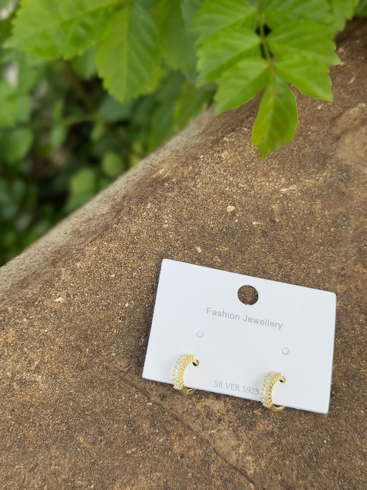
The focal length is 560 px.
the gold metal hoop near column 269, row 390 vs the earring display card near column 242, row 335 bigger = The earring display card.
depth of the gold hoop earring near column 180, row 372 = 20 cm.
the gold metal hoop near column 269, row 390 → the gold hoop earring near column 180, row 372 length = 3 cm.
